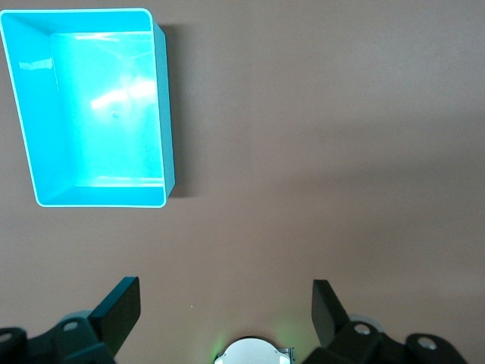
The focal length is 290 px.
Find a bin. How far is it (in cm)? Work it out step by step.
Position in the image: (163, 114)
Endpoints: (18, 113), (170, 102)
Size in the image = sqrt((170 - 18)^2 + (113 - 102)^2) = 152 px
Physical size ≈ 26.1 cm
Depth = focal length * physical size / size in the image = 290 * 26.1 / 152 = 49.8 cm
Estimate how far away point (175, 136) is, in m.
0.597
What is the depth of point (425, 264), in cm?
65.6
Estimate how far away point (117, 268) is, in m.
0.682
